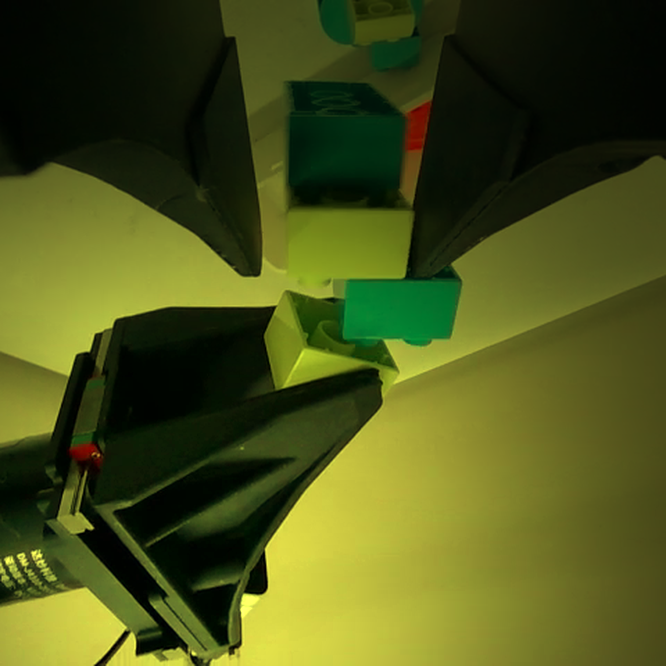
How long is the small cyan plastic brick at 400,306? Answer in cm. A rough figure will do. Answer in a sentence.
It measures roughly 3 cm.

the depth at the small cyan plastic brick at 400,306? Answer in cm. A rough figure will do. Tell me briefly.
About 15 cm from the camera.

